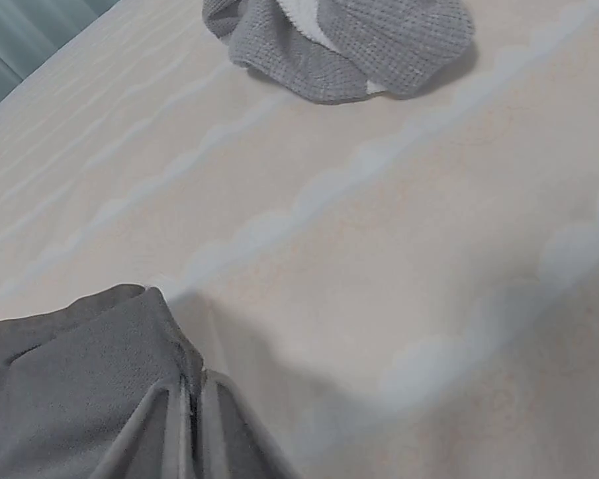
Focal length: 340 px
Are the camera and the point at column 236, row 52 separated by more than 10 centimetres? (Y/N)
Y.
